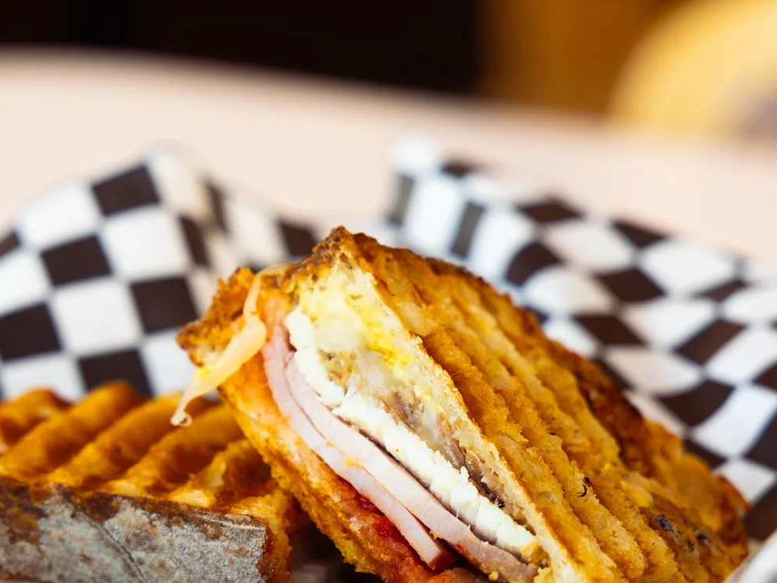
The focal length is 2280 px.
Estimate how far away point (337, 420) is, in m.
0.472
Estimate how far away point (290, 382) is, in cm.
47.8
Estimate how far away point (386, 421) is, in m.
0.467
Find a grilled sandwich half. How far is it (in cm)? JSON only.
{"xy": [465, 459], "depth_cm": 45.9}
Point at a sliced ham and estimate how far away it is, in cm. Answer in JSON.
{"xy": [384, 475], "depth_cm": 46.7}
